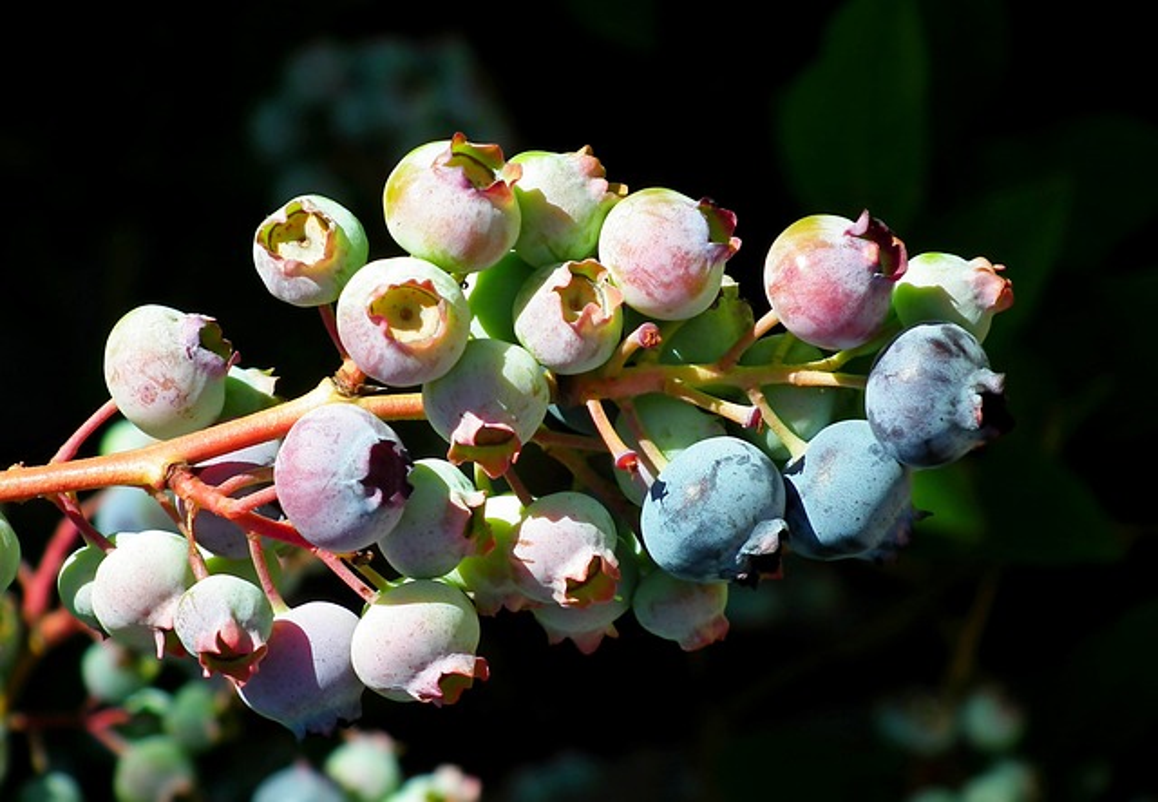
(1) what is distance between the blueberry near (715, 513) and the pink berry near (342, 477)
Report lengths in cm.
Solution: around 3.3 cm
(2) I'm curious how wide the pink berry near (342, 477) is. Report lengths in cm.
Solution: around 1.2 cm
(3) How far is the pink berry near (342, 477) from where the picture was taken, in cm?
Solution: around 21.6 cm
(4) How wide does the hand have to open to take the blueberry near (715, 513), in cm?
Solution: around 1.3 cm
